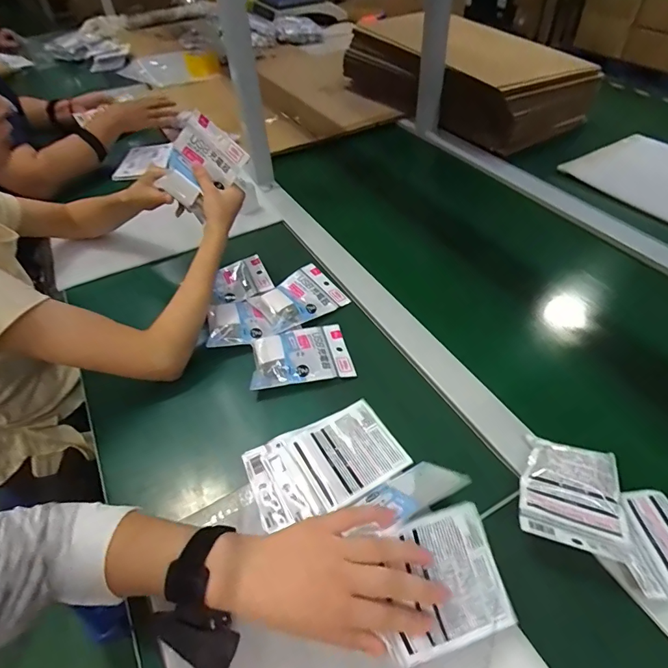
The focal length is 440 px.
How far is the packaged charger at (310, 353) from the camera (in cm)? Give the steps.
Edges: (250, 386), (356, 372)
Physical size ≈ 14.5 cm
Size in pixels = √((356 − 250)² + (386 − 372)²) = 107 px
Distance = focal length × physical size / size in pixels = 440 × 14.5 / 107 = 59.6 cm
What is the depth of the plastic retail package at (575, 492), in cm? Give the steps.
Edges: (528, 436), (624, 561)
Physical size ≈ 15.7 cm
Size in pixels = √((624 − 528)² + (561 − 436)²) = 158 px
Distance = focal length × physical size / size in pixels = 440 × 15.7 / 158 = 43.7 cm
